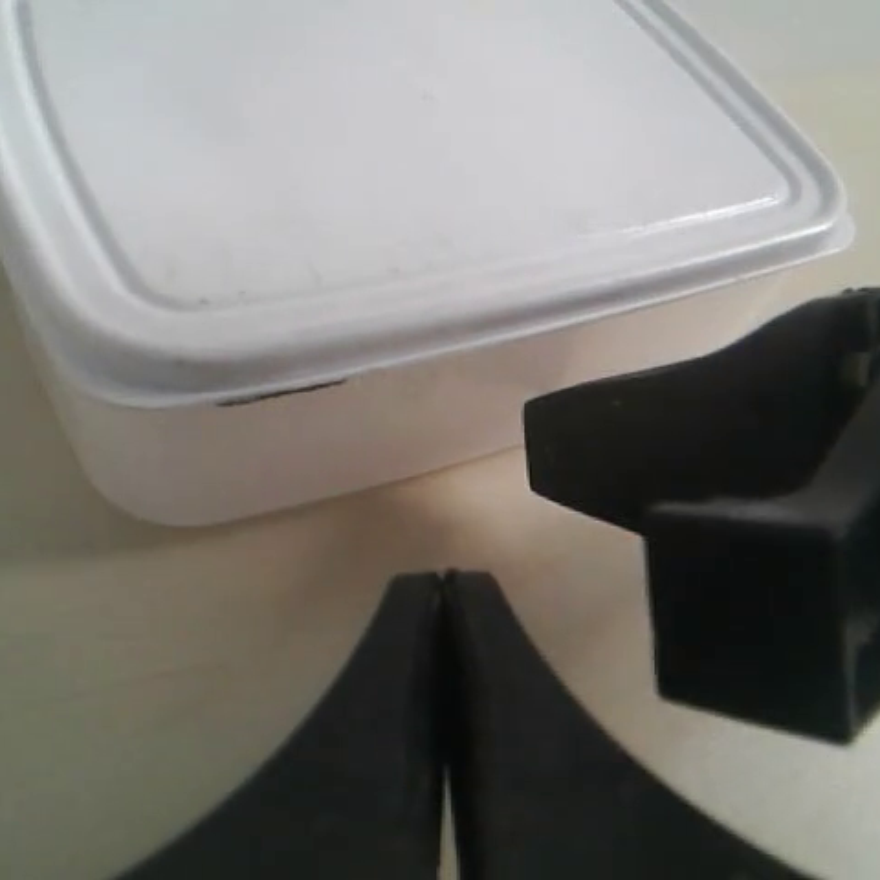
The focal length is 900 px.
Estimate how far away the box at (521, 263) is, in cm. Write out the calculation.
Physical size: about 16.5 cm
Opposite edges: (2, 263), (802, 263)
Apparent size = 802 - 2 = 800 px
Depth = focal length * physical size / apparent size = 900 * 16.5 / 800 = 18.6 cm
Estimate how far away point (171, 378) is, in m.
0.143
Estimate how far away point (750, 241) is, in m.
0.201
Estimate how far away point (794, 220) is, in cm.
21.0
